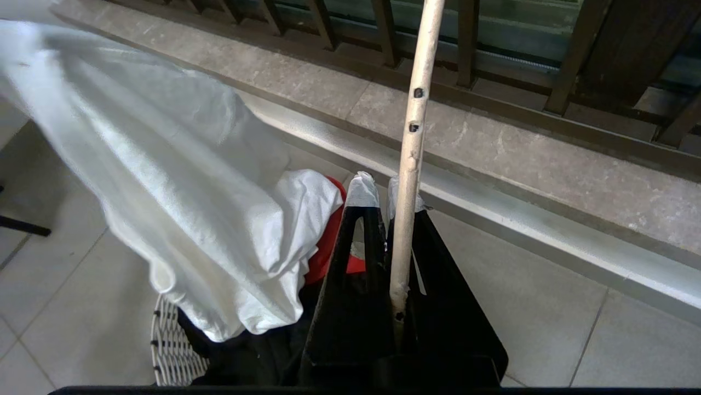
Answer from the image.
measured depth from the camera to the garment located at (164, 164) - 29.3 centimetres
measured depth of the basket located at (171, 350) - 50.7 centimetres
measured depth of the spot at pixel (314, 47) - 64.9 centimetres
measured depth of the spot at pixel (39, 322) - 102.4 centimetres
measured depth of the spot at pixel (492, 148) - 53.1 centimetres
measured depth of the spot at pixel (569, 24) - 43.1 centimetres
